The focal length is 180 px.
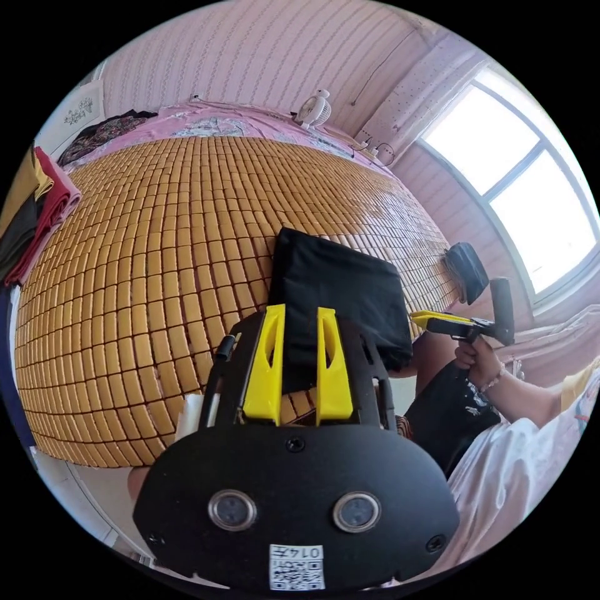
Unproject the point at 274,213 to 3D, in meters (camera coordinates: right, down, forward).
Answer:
(-0.059, -0.182, 0.319)

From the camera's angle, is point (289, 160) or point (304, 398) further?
point (289, 160)

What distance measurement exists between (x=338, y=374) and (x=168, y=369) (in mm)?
189

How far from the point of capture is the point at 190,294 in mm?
197

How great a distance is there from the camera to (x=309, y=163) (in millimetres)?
486

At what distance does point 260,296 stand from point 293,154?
1.873 ft

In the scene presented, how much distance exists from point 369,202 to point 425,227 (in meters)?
0.419

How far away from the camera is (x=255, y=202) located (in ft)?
1.030

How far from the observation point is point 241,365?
75 mm

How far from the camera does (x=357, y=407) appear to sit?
0.199ft

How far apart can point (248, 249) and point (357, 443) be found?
0.269 metres

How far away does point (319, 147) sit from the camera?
24.71 inches

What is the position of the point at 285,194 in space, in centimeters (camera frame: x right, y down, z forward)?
(-4.4, -25.9, 36.5)

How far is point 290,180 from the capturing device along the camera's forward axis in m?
0.398

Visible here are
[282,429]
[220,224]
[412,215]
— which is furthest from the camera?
[412,215]

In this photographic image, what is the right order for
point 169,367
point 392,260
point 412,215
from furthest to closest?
point 412,215
point 392,260
point 169,367

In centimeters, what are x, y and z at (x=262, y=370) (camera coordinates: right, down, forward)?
(-1.9, 2.9, 7.5)

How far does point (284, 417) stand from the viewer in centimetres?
18.9

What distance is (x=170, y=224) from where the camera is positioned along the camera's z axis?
22.0 centimetres

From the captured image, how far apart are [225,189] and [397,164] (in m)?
1.786

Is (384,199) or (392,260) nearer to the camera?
(392,260)

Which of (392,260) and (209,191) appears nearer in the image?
(209,191)

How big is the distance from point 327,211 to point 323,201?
4.5 cm
